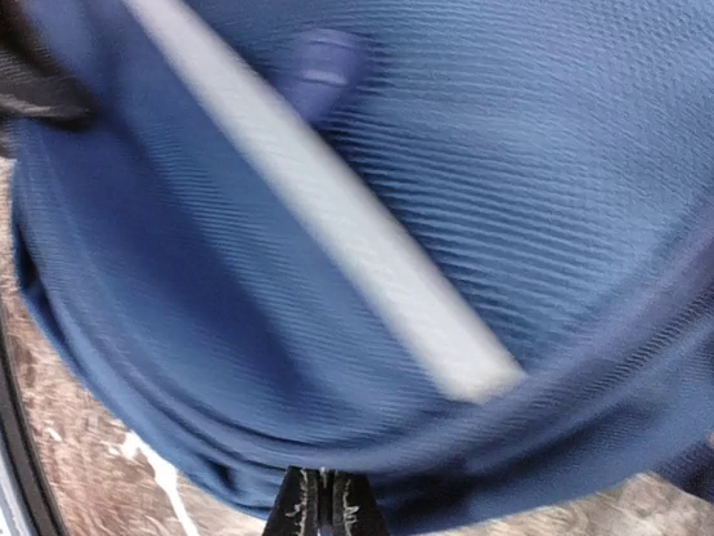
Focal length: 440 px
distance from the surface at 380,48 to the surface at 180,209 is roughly 57 mm
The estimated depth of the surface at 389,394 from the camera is 74 mm.
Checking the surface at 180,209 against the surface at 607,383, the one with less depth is the surface at 607,383.
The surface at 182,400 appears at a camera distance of 86 mm.
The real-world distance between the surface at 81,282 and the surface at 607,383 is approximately 116 mm.
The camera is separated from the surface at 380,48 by 87 mm.
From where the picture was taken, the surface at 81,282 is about 91 mm away.
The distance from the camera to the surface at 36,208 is 92 mm.
